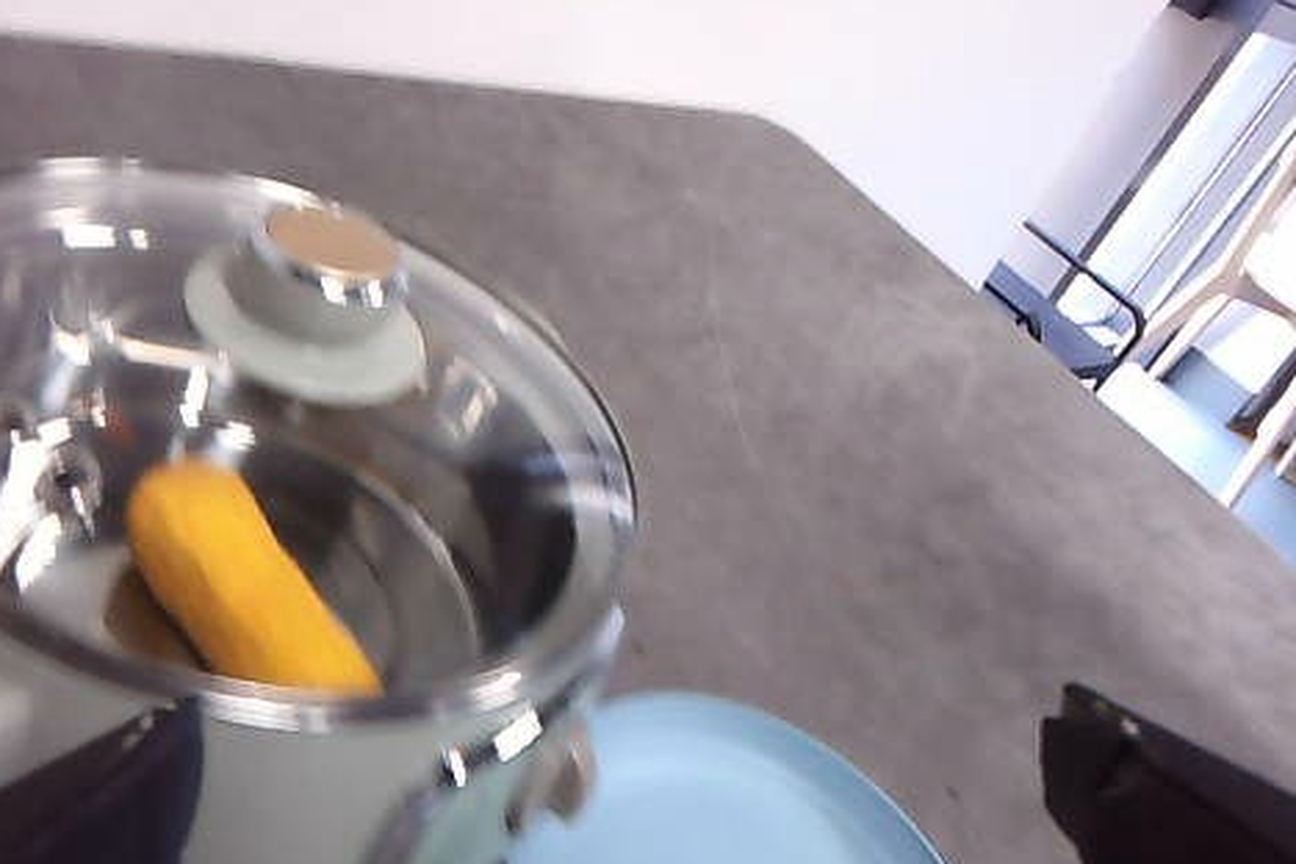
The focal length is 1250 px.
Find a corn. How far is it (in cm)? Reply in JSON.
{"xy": [211, 560], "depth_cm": 38.9}
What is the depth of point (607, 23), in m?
1.041
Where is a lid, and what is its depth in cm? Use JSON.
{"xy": [45, 330], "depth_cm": 40.4}
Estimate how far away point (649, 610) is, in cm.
59.8
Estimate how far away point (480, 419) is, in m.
0.474
